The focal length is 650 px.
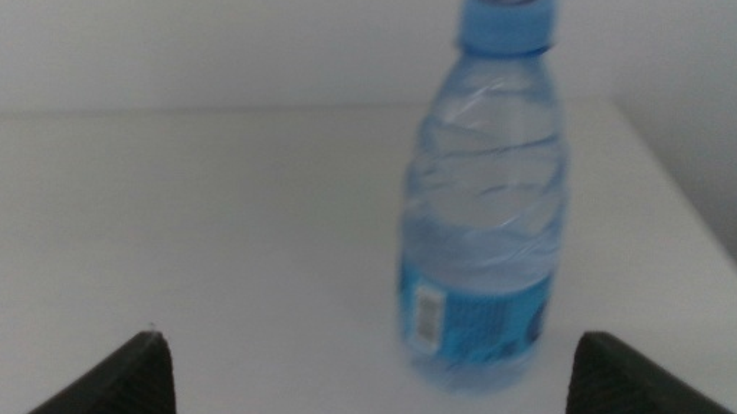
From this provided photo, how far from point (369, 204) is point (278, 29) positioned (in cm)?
18.1

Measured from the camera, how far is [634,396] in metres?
0.10

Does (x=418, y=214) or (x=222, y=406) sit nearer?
(x=418, y=214)

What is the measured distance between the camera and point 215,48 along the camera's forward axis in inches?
20.52

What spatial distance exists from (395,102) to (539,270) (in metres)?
0.31

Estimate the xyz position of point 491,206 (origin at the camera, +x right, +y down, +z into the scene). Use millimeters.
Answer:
(46, 0, 245)

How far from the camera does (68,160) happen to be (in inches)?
18.44

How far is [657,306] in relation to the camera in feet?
1.13

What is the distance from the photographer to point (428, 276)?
0.881ft

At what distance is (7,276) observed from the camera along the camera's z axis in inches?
14.07

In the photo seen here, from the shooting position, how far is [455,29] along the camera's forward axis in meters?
0.52

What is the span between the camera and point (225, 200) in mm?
428

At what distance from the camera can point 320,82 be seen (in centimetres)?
54.0

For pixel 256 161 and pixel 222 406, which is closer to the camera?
pixel 222 406

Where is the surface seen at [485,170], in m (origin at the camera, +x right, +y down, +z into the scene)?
(0.043, -0.013, 0.241)

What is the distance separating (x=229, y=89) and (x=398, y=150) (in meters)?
0.16

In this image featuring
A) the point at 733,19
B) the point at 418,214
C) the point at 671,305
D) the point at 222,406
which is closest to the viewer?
the point at 418,214

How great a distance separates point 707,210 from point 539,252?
43.9 centimetres

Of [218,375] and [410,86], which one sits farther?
[410,86]

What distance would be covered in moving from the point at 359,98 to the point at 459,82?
0.32 metres

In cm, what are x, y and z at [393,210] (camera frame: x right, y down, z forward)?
(1.6, 0.2, 42.0)

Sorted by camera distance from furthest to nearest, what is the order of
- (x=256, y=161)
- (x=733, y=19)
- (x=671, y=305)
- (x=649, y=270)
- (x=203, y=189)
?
(x=733, y=19) > (x=256, y=161) > (x=203, y=189) > (x=649, y=270) > (x=671, y=305)

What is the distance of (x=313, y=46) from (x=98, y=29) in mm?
171
